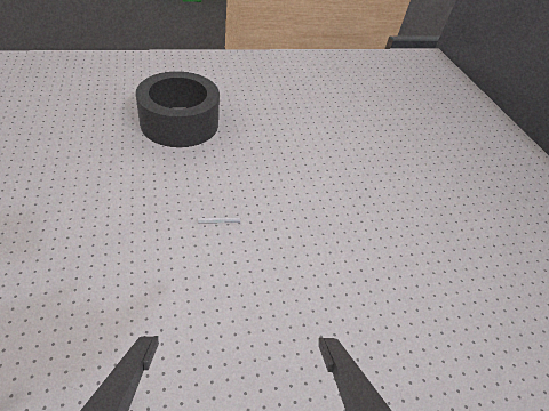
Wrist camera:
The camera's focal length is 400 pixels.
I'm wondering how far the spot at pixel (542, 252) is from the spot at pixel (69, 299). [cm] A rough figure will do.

51 centimetres.

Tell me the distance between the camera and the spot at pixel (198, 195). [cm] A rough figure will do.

46 centimetres.

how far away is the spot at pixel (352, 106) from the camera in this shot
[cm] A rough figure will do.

64 centimetres.

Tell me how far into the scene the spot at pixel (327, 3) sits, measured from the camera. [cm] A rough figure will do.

209 centimetres.

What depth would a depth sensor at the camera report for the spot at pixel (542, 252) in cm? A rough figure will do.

48 centimetres.

